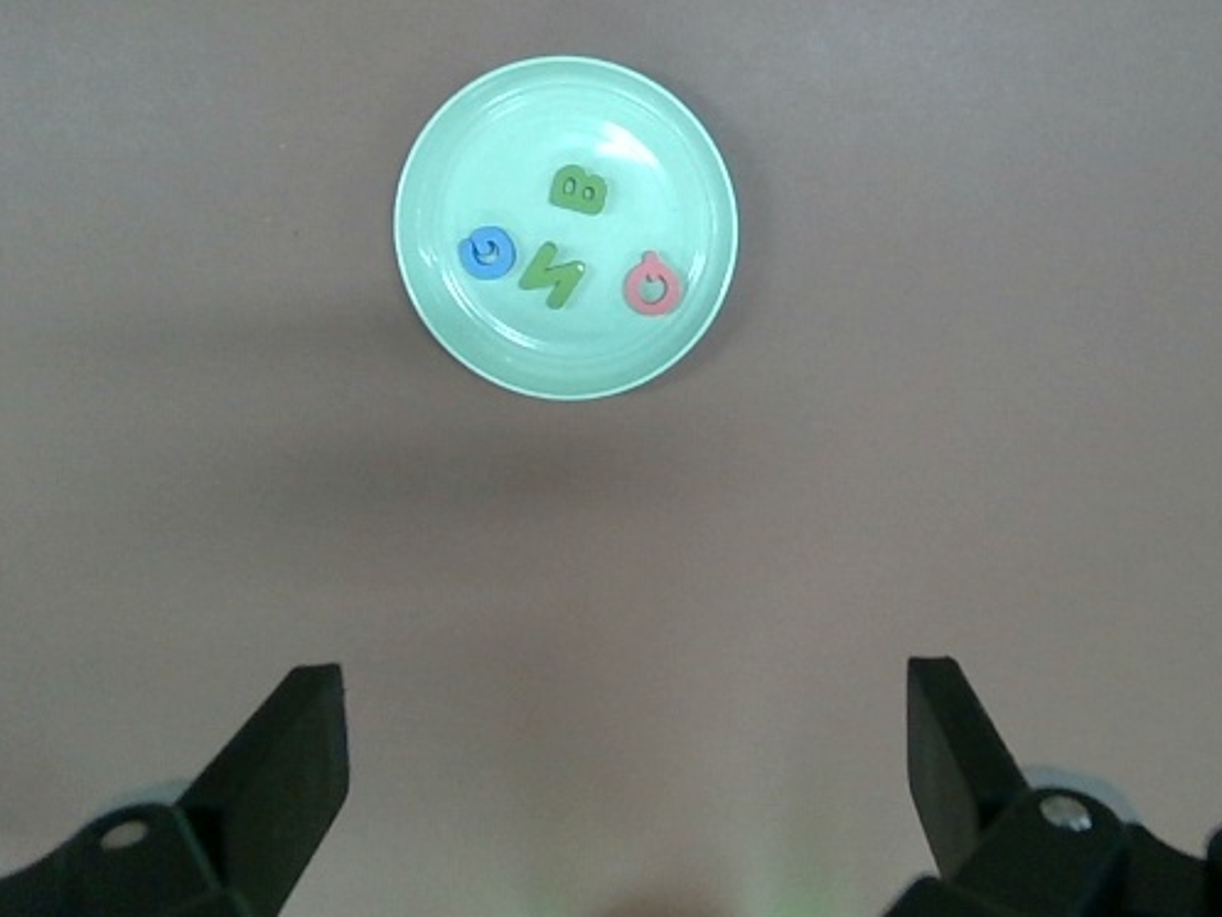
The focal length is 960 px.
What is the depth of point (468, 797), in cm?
64.1
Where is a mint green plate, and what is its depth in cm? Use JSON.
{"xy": [566, 215], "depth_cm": 57.0}
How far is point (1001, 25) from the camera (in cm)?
55.1
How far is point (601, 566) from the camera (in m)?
0.612
